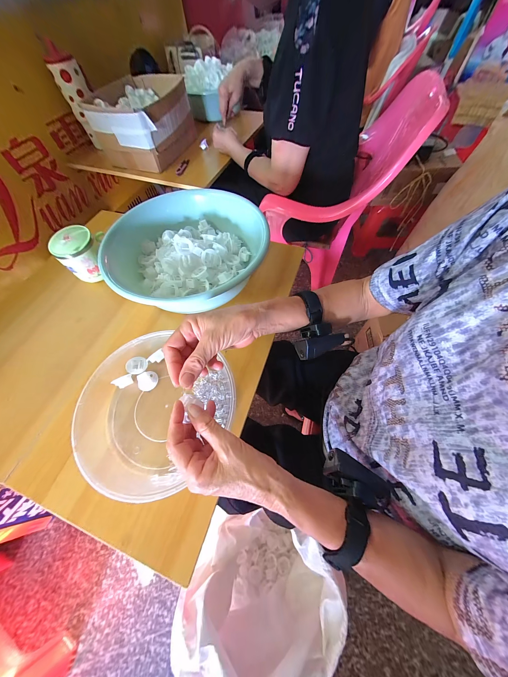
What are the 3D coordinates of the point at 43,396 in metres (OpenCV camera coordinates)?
(-0.370, 0.102, 0.375)

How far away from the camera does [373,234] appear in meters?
1.041

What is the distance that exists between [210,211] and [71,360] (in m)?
0.420

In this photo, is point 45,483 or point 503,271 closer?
point 503,271

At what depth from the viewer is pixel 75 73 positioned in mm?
616

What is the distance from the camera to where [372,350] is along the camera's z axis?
0.401 m

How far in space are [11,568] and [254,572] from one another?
748mm

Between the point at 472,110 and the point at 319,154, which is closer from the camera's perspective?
the point at 319,154

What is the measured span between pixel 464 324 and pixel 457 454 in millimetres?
102

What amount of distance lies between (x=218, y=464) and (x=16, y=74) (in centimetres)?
111.5

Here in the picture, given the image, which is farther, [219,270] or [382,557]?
[219,270]

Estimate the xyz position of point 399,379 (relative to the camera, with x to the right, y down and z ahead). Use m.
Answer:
(0.159, 0.045, 0.234)

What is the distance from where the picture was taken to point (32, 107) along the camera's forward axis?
661mm

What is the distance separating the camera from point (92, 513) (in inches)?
10.87

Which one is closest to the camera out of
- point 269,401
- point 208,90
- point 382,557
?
point 382,557

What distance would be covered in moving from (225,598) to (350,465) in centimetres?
45.1

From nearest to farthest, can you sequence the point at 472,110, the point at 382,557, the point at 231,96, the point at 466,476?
the point at 466,476 < the point at 382,557 < the point at 231,96 < the point at 472,110

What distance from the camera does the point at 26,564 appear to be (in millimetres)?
650

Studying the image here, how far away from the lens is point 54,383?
387 mm

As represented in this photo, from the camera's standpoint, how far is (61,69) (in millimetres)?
607

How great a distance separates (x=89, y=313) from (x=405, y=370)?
563 millimetres

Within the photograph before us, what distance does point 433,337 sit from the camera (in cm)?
19.6

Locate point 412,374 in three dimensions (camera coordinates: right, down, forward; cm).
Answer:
(16.2, 3.7, 21.8)
